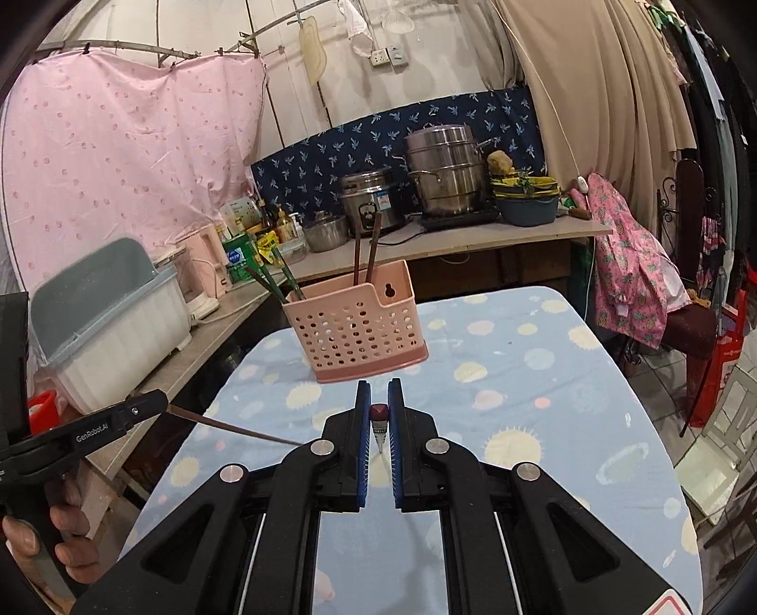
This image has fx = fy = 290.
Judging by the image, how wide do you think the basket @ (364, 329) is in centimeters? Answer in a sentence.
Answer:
The span of the basket @ (364, 329) from edge to edge is 18.0 centimeters.
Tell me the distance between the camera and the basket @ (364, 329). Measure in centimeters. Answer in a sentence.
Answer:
The z-distance from the camera to the basket @ (364, 329) is 41.8 centimeters.
